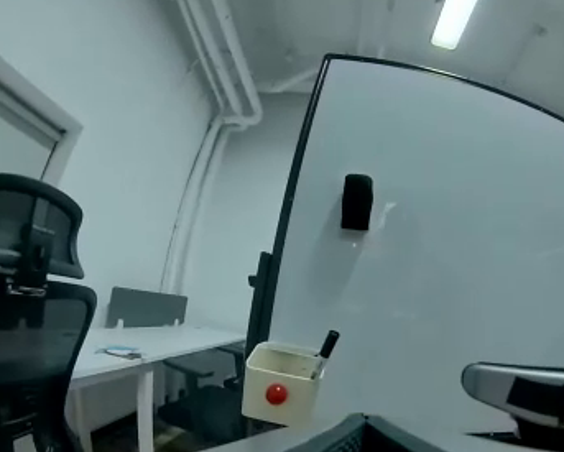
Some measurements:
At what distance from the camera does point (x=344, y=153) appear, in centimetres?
Roughly 53.0 cm.
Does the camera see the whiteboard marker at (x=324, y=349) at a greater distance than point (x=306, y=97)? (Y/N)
N
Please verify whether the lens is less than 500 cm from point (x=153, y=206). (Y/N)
Y
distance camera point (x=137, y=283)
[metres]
The camera is 1.863 m from point (x=137, y=283).
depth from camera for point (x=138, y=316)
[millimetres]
I'd say 1611 mm.
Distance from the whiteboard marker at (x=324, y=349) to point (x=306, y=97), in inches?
It comes to 109.9 in.
